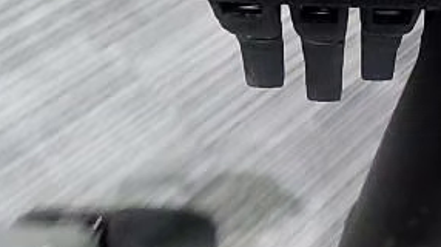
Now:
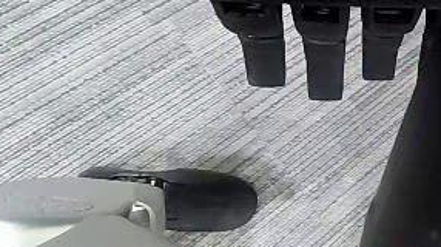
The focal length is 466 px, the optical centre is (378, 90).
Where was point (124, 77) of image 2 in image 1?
[66, 110]
